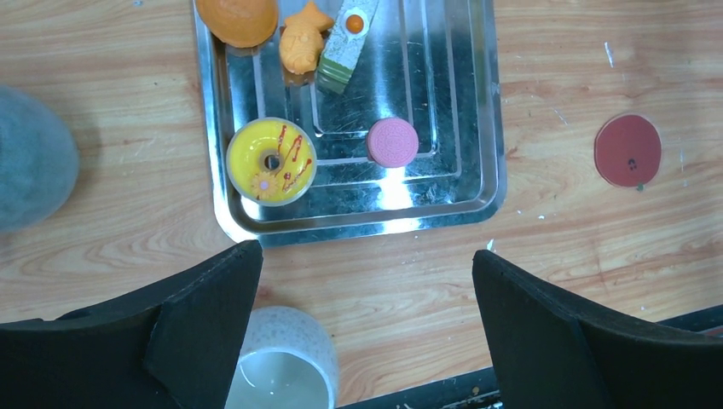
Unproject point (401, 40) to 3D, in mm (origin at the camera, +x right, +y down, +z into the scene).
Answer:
(31, -151, 330)

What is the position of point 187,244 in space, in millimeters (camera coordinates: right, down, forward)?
(-146, 29, 296)

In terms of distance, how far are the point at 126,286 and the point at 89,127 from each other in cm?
12.6

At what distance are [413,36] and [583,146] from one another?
20.8cm

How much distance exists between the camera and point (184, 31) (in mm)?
291

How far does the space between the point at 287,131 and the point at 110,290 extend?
0.186m

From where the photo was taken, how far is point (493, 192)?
0.344 meters

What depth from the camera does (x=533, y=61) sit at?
14.21 inches

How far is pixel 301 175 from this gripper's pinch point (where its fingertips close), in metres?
0.149

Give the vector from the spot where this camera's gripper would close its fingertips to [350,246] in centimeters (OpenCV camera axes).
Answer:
(-1.4, 1.5, 17.6)

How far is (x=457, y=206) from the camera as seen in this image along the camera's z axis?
0.344 m

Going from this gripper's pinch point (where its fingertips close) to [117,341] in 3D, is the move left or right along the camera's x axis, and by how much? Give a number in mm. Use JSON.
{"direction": "left", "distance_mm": 44}

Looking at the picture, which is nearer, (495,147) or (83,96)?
(83,96)

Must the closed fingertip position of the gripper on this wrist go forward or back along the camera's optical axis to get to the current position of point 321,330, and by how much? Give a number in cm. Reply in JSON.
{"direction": "forward", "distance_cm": 12.5}

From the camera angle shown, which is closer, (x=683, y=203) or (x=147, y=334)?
(x=147, y=334)

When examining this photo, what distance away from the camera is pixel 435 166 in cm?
34.0

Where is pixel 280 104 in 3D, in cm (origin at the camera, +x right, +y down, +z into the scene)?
(-7.4, -8.7, 30.8)

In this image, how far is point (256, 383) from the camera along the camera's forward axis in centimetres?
29.8

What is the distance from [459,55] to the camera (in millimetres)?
342

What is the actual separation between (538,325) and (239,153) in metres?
0.240

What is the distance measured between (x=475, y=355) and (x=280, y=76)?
313mm

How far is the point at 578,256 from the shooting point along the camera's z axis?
1.240 ft

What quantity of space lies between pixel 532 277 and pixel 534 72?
318 mm

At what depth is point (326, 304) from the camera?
1.055 ft

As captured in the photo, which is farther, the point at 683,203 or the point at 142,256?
the point at 683,203

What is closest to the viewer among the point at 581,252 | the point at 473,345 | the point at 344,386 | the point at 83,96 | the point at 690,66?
the point at 83,96

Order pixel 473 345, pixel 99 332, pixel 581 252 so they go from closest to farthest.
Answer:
pixel 99 332 → pixel 473 345 → pixel 581 252
